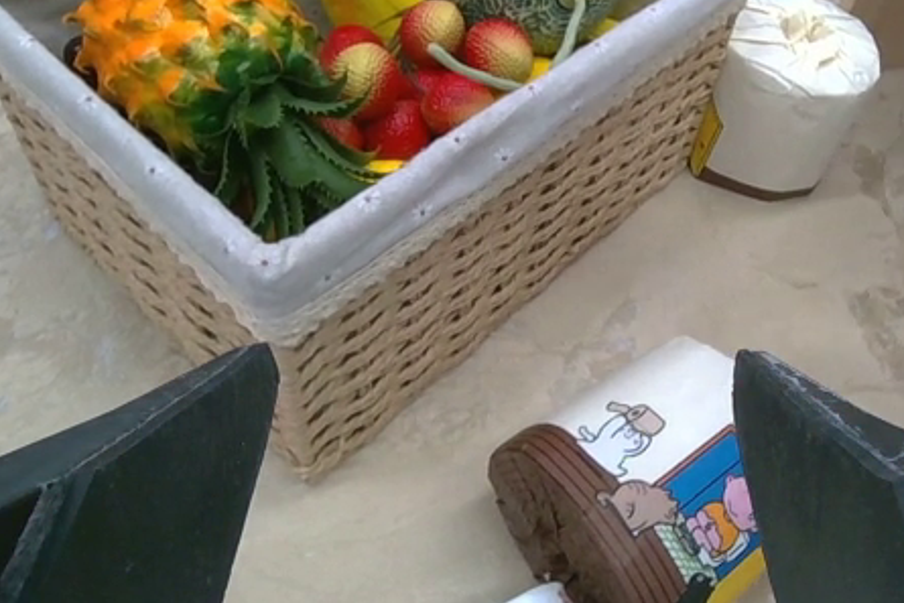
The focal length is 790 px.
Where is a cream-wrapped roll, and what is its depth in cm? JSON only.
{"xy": [801, 70], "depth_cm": 49.7}
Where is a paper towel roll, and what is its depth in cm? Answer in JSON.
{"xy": [624, 502], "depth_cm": 31.4}
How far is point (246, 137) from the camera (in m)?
0.33
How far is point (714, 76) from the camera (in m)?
0.52
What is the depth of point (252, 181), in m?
0.34
